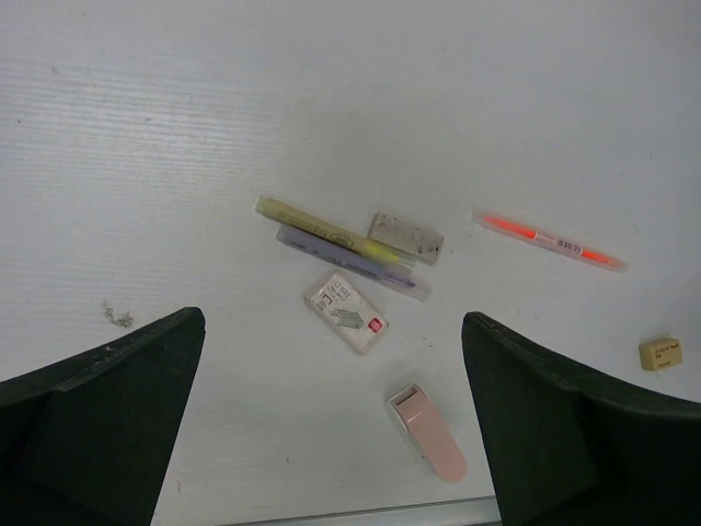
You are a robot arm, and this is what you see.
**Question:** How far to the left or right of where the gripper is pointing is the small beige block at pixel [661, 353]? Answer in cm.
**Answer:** 27.7 cm right to line up with the small beige block at pixel [661, 353].

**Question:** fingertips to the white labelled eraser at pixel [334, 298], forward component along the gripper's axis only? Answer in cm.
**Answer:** Around 8.6 cm to go.

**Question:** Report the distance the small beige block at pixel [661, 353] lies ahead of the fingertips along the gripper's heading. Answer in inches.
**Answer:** It's 3.8 in.

